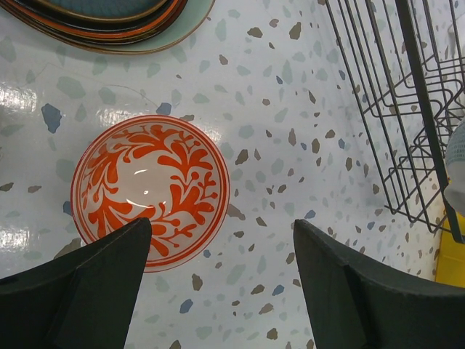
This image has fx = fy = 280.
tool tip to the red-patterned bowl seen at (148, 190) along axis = 7.4 cm
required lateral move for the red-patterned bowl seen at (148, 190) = left
